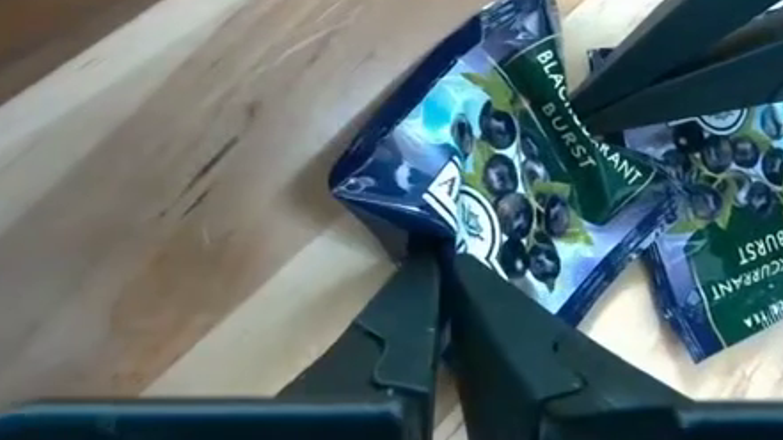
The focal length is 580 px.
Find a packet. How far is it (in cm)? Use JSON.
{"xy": [474, 167], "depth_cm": 11.4}
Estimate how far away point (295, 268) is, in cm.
10.6
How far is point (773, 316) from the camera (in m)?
0.145
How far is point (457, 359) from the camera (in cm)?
9.4
